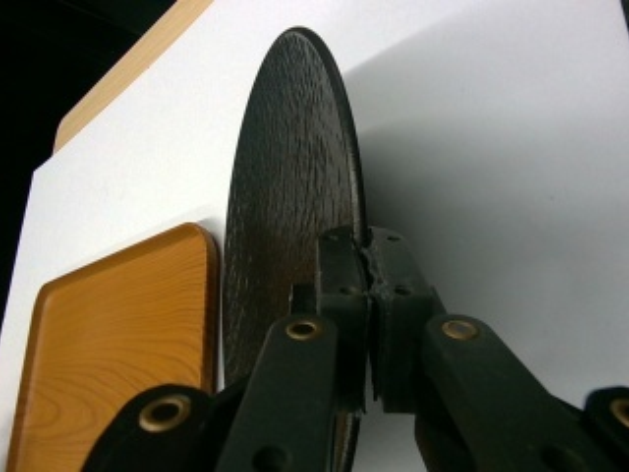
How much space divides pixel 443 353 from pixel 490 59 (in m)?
0.171

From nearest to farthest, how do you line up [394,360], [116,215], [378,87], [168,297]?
[394,360] → [378,87] → [168,297] → [116,215]

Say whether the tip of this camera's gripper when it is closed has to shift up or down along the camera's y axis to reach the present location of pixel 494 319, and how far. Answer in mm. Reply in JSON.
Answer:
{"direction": "down", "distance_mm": 27}

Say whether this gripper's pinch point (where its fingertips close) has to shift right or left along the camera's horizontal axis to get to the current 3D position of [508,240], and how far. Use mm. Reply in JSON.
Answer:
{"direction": "right", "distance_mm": 68}

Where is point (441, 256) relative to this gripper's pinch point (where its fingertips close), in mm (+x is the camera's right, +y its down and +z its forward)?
(46, 3, 77)

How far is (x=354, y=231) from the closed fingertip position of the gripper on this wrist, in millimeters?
9

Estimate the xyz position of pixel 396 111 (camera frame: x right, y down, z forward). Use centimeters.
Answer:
(4.3, -6.6, 22.3)

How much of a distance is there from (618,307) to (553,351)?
26 millimetres

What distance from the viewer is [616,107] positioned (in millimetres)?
154

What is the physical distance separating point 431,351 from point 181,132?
0.358 m

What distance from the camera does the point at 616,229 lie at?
5.78 inches

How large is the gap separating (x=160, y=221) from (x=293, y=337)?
13.22 inches

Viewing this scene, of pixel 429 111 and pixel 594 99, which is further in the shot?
pixel 429 111

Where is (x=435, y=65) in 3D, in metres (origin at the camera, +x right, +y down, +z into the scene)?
(0.061, -0.085, 0.212)

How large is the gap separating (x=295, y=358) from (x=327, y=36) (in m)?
0.255

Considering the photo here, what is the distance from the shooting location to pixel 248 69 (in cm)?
32.7

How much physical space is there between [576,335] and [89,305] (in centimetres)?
43.7

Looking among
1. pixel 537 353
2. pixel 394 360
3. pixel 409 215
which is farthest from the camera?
pixel 409 215

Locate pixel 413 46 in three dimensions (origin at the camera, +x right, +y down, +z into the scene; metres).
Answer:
(0.053, -0.100, 0.224)

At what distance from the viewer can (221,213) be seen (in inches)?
12.40

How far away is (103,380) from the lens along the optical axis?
382 mm

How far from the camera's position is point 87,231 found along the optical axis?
0.494m

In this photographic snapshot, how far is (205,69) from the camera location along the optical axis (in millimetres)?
375

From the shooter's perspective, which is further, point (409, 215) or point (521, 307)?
point (409, 215)

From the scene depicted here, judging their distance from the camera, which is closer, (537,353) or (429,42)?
(537,353)

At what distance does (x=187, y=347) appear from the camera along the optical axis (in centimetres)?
30.2

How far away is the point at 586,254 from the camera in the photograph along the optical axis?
0.151 meters
